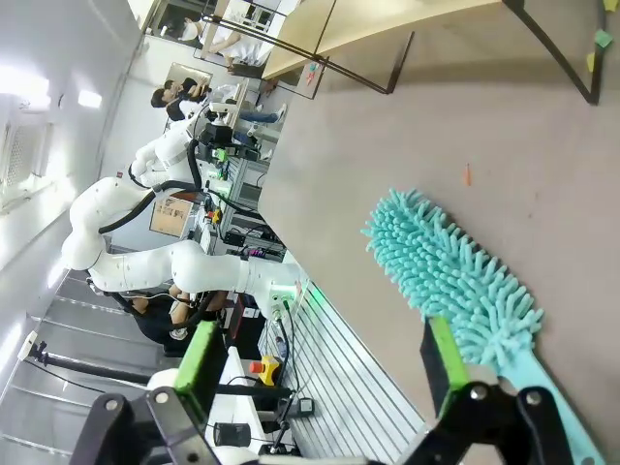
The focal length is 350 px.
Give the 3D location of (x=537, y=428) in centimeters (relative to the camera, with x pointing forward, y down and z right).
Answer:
(6.9, 5.0, 6.1)

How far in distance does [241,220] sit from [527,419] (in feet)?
8.679

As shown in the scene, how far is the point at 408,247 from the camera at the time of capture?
1.379 feet

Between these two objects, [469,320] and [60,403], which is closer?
[469,320]

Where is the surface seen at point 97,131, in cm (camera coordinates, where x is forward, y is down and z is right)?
(411.2, -150.7, -295.5)

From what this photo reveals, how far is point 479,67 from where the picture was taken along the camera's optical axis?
404mm

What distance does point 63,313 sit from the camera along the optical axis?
3.631 metres

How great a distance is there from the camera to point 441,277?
1.212ft

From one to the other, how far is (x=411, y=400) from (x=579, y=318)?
240mm

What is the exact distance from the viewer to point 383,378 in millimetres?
660

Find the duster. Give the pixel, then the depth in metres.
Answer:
[455, 281], 0.354 metres

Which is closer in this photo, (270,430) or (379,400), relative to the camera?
(379,400)

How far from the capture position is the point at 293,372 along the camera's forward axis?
100.2 cm

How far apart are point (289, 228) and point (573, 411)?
0.760 metres

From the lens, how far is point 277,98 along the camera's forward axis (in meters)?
4.662

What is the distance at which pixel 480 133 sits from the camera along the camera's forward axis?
15.49 inches

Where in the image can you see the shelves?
[387,24]

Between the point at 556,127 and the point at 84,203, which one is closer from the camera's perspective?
the point at 556,127

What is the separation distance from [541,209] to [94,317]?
15.752 ft
